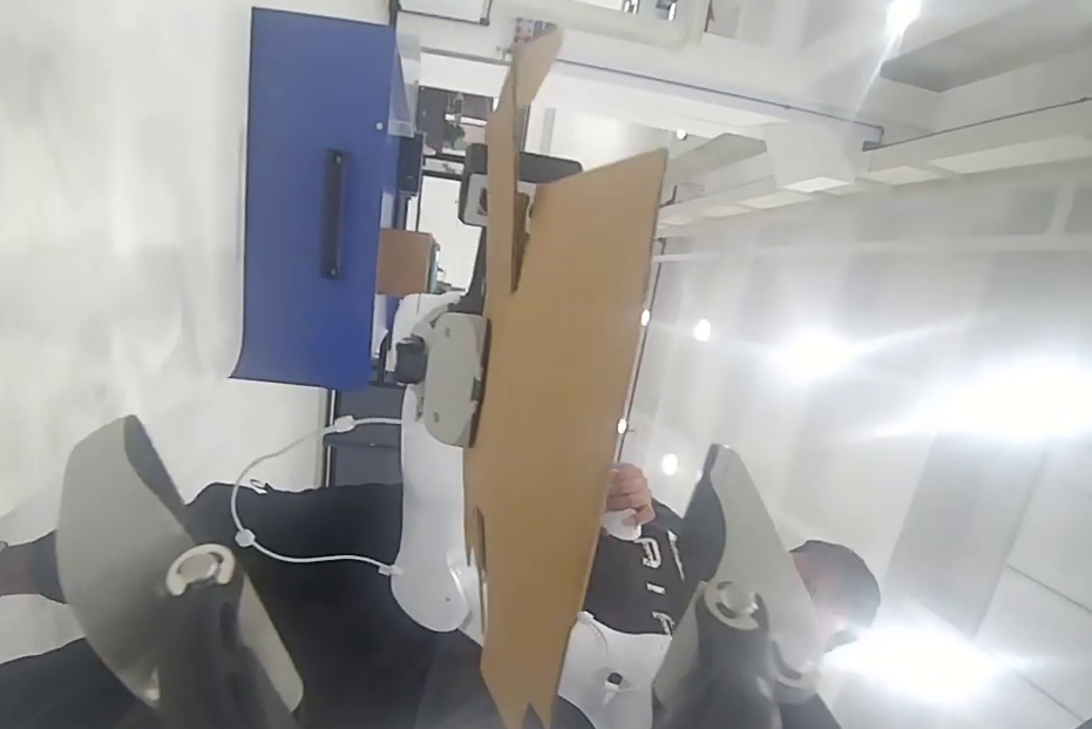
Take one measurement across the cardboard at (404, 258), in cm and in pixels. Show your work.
Physical size ≈ 8.5 cm
Opposite edges: (399, 296), (409, 231)
Size in the image = √((409 - 399)² + (296 - 231)²) = 66 px
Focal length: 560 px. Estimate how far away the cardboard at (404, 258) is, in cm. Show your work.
Distance = focal length · physical size / size in the image = 560 · 8.5 / 66 = 72.1 cm
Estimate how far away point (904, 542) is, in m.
5.147
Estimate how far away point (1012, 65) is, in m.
4.223
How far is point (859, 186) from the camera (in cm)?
554.8
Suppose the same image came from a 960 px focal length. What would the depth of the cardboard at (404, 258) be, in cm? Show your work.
Distance = focal length · physical size / size in the image = 960 · 8.5 / 66 = 123.6 cm
